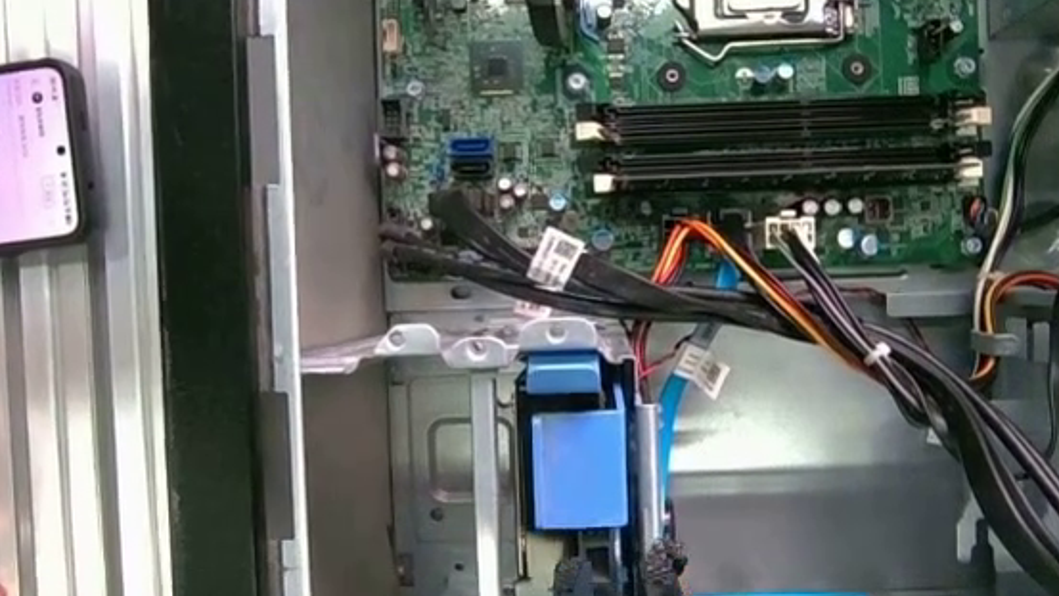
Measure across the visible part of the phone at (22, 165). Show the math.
Physical size ≈ 8.0 cm
Opposite edges: (20, 64), (24, 250)
Size in pixels = sqrt((24 - 20)^2 + (250 - 64)^2) = 186 px
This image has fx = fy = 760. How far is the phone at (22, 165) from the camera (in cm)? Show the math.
Distance from the camera = focal length * physical size / size in pixels = 760 * 8.0 / 186 = 32.7 cm
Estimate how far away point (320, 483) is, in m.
0.24
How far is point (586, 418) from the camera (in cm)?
17.2
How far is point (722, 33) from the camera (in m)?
0.30
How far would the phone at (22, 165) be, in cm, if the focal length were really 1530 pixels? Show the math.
Distance from the camera = focal length * physical size / size in pixels = 1530 * 8.0 / 186 = 65.8 cm
